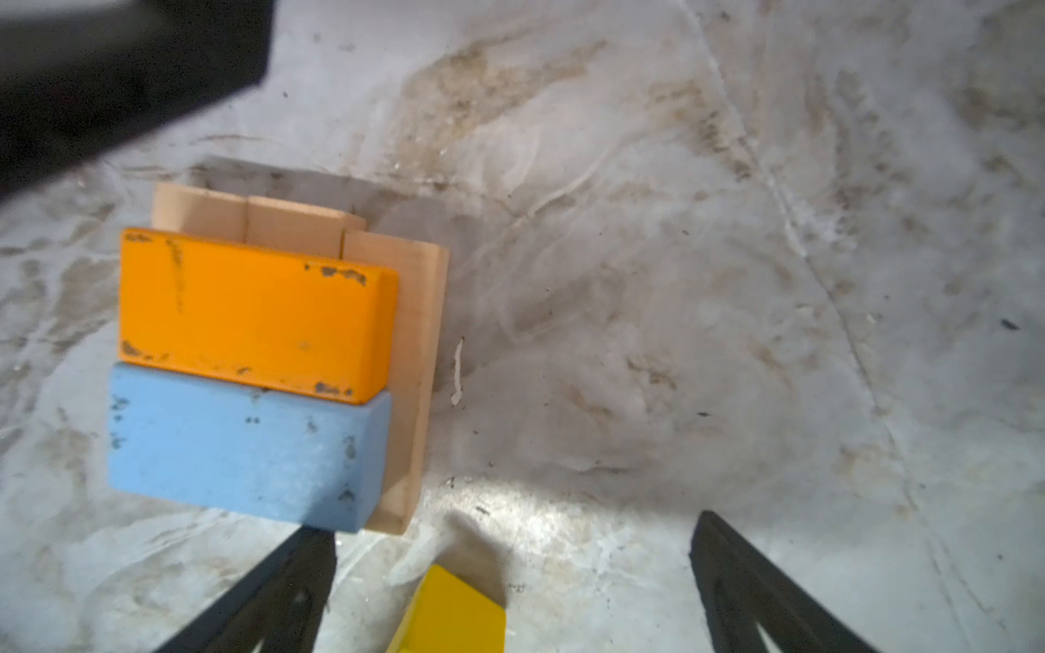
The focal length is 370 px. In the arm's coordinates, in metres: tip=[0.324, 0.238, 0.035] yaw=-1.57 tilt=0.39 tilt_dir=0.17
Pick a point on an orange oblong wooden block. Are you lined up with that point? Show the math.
Orange oblong wooden block: at (254, 316)
Going straight down, the gripper lands at: (514, 494)
Error right in the picture ≈ -0.055 m
Error up in the picture ≈ 0.053 m
Picture right, in the arm's axes = (cos(yaw), sin(yaw)) = (cos(-1.57), sin(-1.57)) = (0.001, -1.000)
Picture up, in the arm's axes = (-sin(yaw), cos(yaw)) = (1.000, 0.001)
Move = error right × picture right + error up × picture up = -0.055 × (0.001, -1.000) + 0.053 × (1.000, 0.001) = (0.053, 0.055) m
New position = tip + move = (0.324, 0.238) + (0.053, 0.055) = (0.377, 0.293) m
Length of the move = √(0.053² + 0.055²) = 0.076 m
Lined up (within 0.02 m)? 0.076 ≥ 0.02, so no
